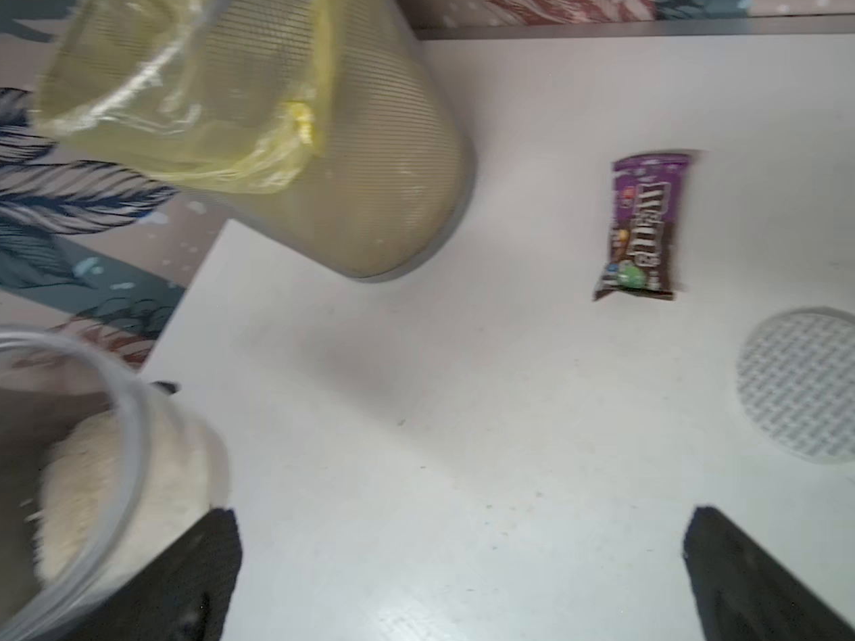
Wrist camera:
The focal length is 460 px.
Q: In the direction the gripper is pointing, how far off is the purple candy packet seen at (x=648, y=176)?
A: 0.307 m
Q: Could you work out how far sideways the hand must move to line up with the purple candy packet seen at (x=648, y=176)?
A: right 0.151 m
